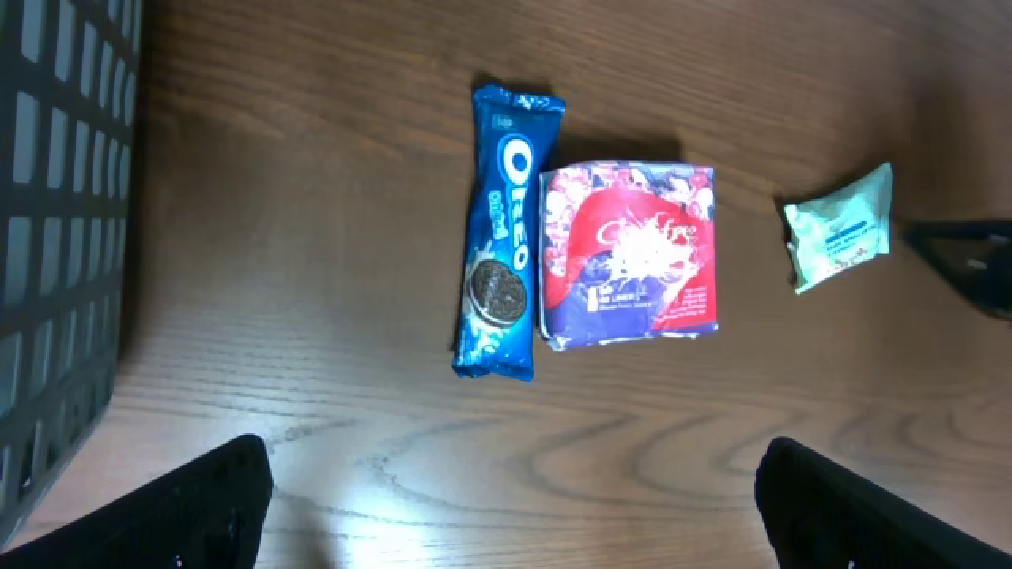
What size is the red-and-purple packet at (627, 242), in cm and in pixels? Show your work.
Actual size ≈ 12.0 cm
Endpoints: (626, 161), (629, 340)
Apparent size = √((629 - 626)² + (340 - 161)²) = 179 px
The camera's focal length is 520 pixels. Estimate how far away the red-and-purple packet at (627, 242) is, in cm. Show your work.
Depth = focal length · actual size / apparent size = 520 · 12.0 / 179 = 34.9 cm
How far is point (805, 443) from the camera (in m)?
0.493
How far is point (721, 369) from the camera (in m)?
0.450
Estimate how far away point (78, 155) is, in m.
0.208
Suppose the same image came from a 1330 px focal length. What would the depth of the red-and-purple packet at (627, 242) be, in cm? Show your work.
Depth = focal length · actual size / apparent size = 1330 · 12.0 / 179 = 89.2 cm
